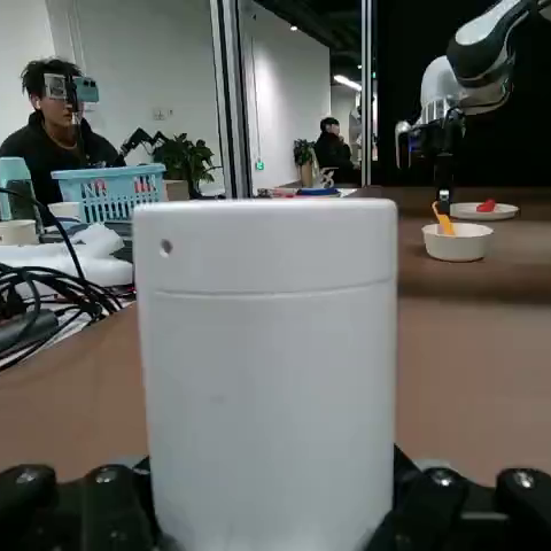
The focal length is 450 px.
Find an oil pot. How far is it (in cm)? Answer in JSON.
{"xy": [265, 344], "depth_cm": 8.3}
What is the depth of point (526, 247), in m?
0.824
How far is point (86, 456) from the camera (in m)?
0.309
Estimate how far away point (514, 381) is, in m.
0.381
